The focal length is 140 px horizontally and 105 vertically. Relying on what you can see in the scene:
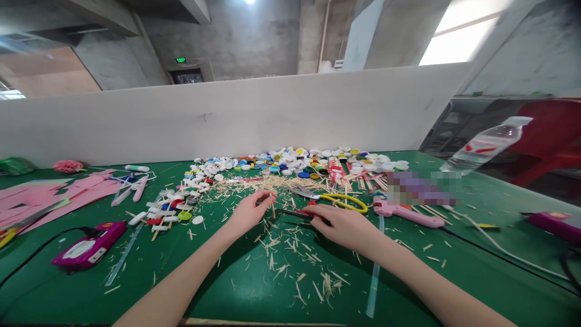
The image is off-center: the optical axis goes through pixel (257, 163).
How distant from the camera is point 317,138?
2.077 feet

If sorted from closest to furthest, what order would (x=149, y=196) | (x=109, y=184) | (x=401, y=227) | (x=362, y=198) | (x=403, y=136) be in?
(x=401, y=227), (x=362, y=198), (x=149, y=196), (x=109, y=184), (x=403, y=136)

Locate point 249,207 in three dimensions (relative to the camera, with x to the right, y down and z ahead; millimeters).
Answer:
(-17, 119, 288)

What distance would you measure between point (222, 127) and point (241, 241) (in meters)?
0.520

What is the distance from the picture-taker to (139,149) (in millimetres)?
657

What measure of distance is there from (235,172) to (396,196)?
740 mm

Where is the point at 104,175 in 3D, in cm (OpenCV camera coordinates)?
(-65.2, 6.8, 60.8)

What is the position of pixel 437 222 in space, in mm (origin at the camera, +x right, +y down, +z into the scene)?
(364, 159, 288)

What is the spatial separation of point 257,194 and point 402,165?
563 mm

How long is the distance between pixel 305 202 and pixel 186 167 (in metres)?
0.548

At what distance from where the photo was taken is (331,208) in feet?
0.851

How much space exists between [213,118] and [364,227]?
2.005 ft

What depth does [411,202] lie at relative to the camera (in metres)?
0.589

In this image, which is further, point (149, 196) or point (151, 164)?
point (151, 164)

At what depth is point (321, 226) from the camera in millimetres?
250

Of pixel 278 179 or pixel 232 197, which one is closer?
pixel 232 197

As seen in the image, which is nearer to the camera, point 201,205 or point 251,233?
point 251,233

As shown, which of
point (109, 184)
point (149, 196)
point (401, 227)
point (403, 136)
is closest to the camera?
point (401, 227)

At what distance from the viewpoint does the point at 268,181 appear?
1.601 feet

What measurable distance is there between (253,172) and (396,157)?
623 millimetres

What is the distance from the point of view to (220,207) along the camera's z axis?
395 mm

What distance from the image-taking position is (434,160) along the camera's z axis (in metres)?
0.565

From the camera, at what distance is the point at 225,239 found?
242 millimetres
